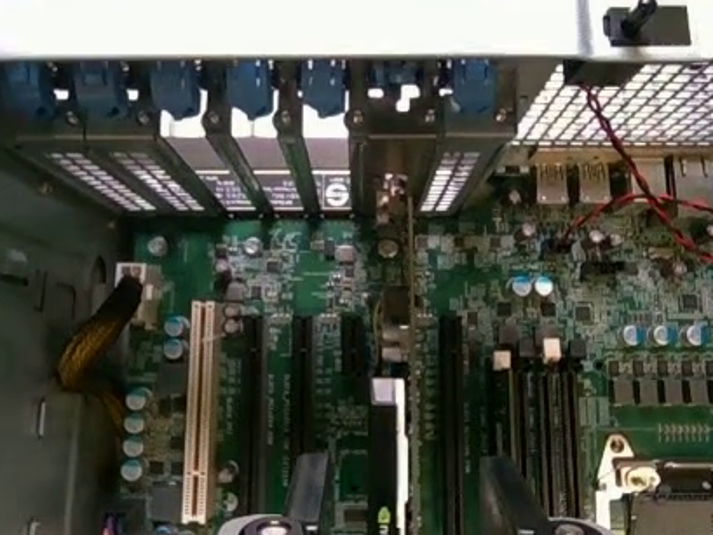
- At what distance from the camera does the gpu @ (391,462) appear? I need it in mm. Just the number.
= 211
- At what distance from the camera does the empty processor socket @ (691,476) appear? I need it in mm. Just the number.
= 284
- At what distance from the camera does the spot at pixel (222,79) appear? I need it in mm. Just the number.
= 191
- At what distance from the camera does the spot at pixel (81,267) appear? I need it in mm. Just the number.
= 263
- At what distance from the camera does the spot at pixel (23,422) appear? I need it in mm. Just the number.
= 222
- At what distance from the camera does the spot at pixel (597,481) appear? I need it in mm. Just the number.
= 285
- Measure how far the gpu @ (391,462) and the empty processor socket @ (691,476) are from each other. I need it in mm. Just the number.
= 147
